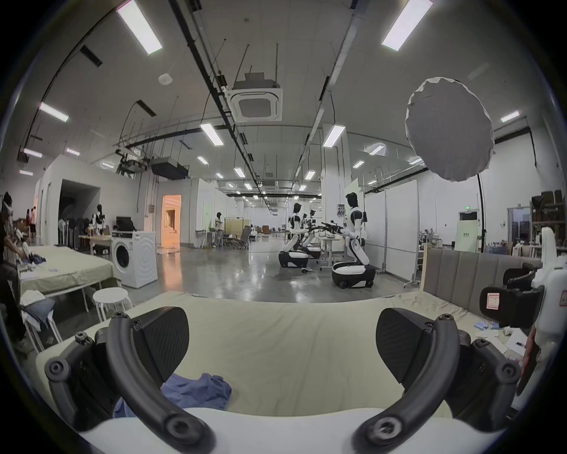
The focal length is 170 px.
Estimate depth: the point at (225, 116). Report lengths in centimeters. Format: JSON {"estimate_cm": 334}
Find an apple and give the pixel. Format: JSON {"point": null}
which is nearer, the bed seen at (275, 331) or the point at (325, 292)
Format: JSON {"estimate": "bed seen at (275, 331)"}
